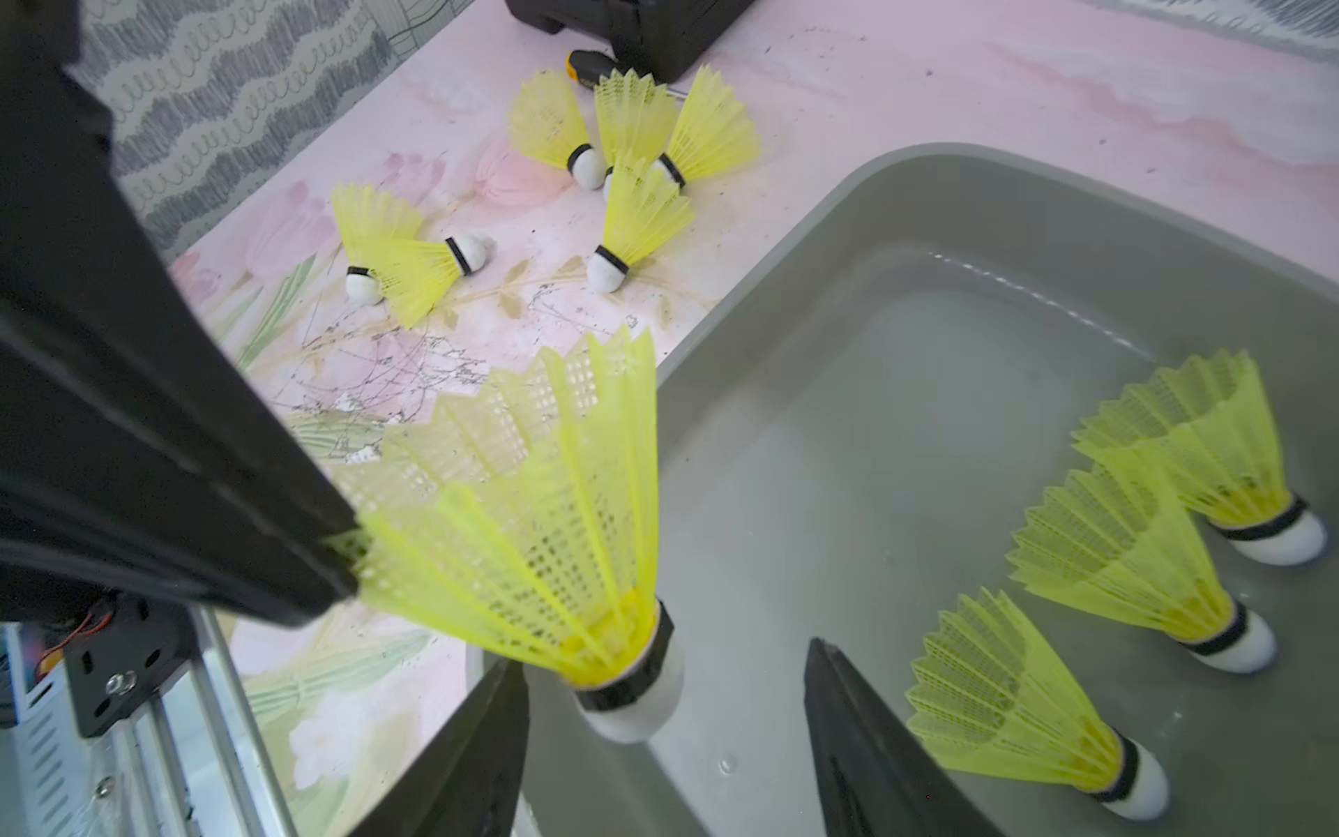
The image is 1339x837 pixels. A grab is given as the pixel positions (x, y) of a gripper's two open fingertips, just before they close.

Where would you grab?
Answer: [[595, 222], [708, 212]]

